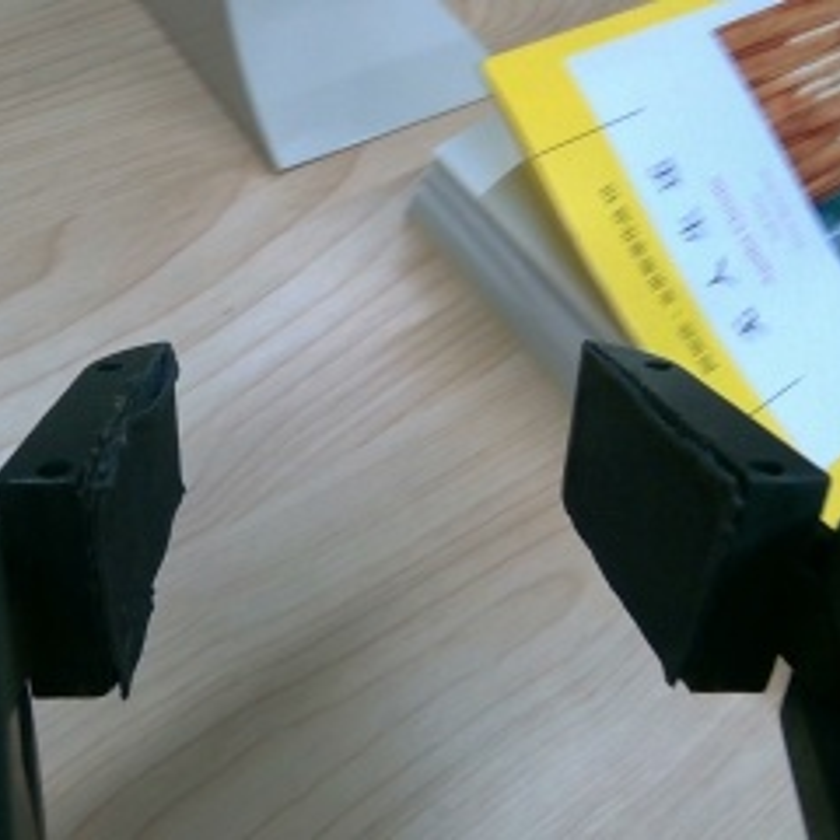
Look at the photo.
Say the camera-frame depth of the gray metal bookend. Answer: 212 millimeters
